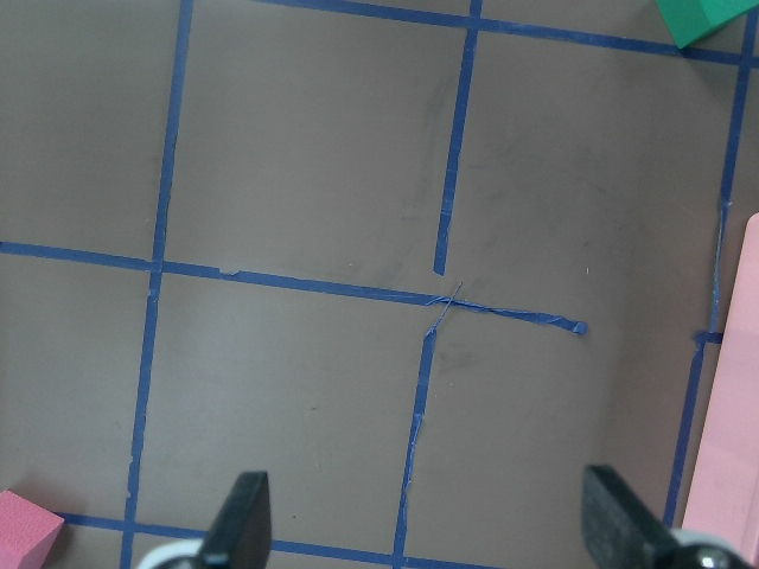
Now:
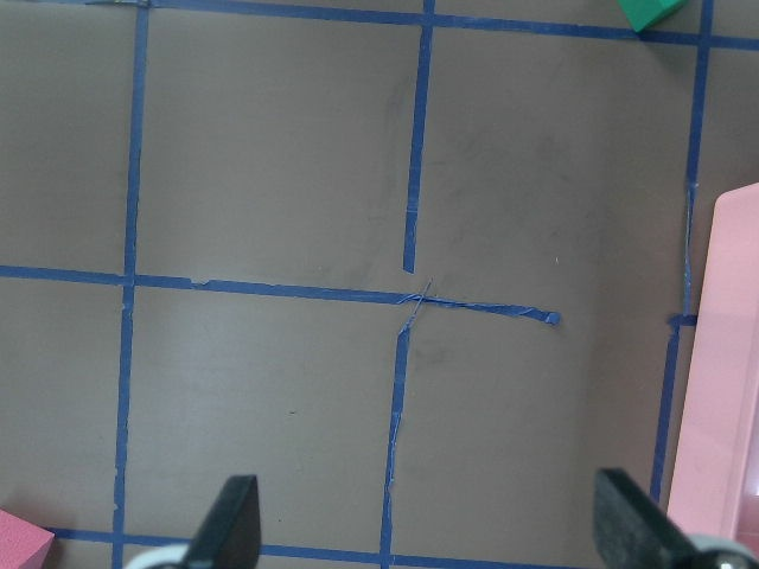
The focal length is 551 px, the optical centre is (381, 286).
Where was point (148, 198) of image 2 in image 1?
[181, 185]
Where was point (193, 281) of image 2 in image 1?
[222, 271]
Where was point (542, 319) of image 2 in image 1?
[569, 328]
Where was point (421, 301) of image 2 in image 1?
[450, 304]
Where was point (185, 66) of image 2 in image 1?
[227, 55]
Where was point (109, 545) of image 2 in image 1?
[120, 534]
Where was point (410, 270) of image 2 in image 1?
[441, 273]
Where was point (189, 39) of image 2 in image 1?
[232, 28]
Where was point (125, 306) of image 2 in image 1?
[151, 292]
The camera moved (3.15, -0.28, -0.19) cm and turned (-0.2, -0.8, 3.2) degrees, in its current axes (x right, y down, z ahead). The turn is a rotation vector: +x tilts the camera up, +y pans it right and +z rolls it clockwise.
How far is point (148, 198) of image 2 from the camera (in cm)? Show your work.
In image 1: (181, 185)
Lens distortion: small
Corrected for the turn = (181, 185) rotated by (0.2, 0.8, -3.2) degrees = (184, 195)
Parallax in x = 184 - 148 = 36 px
Pixels from centre = 184 - 381 = -197 px
Depth = (focal length * move right - pixels from centre * move ahead) / parallax = (551 * 3.15 - (-197) * (-0.19)) / 36 = (1735.65 - 37.43) / 36 = 1698.22 / 36 = 47.2 cm
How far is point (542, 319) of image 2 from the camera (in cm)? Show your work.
In image 1: (569, 328)
Lens distortion: small
Corrected for the turn = (569, 328) rotated by (0.2, 0.8, -3.2) degrees = (580, 315)
Parallax in x = 580 - 542 = 38 px
Pixels from centre = 580 - 381 = 199 px
Depth = (focal length * move right - pixels from centre * move ahead) / parallax = (551 * 3.15 - 199 * (-0.19)) / 38 = (1735.65 - (-37.81)) / 38 = 1773.46 / 38 = 46.7 cm
